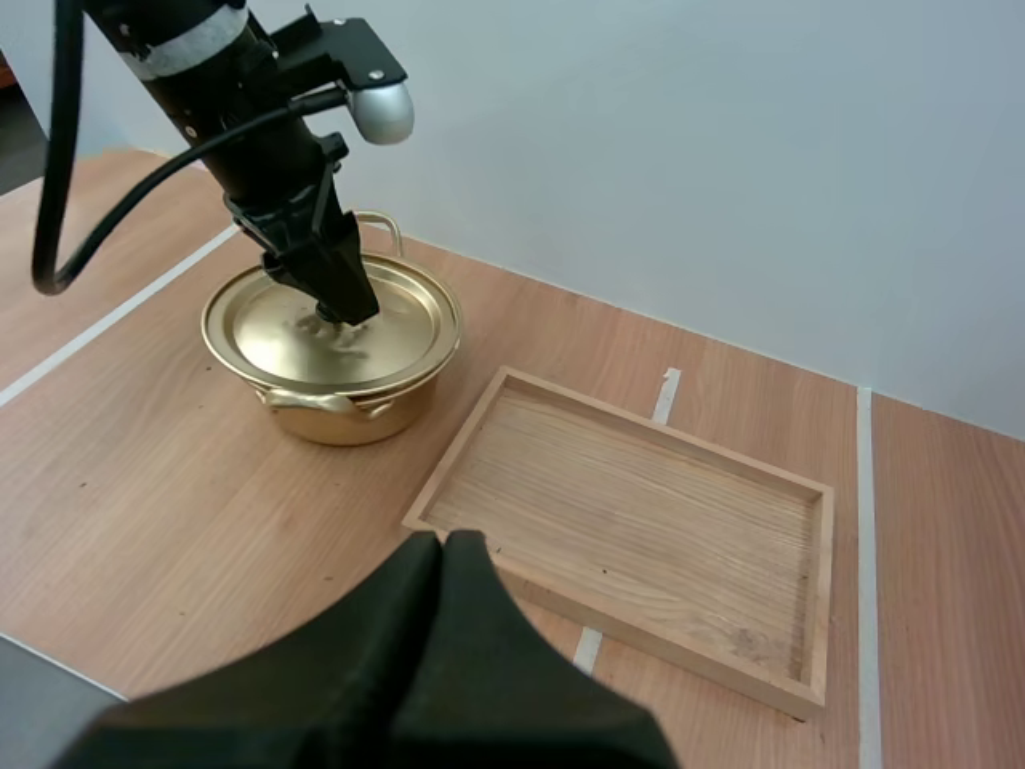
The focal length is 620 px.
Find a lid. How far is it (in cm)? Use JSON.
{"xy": [265, 332], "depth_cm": 41.6}
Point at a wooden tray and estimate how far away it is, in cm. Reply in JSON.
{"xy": [678, 545], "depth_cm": 41.1}
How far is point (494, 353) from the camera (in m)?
0.530
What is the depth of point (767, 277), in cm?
51.6
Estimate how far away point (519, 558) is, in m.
0.392
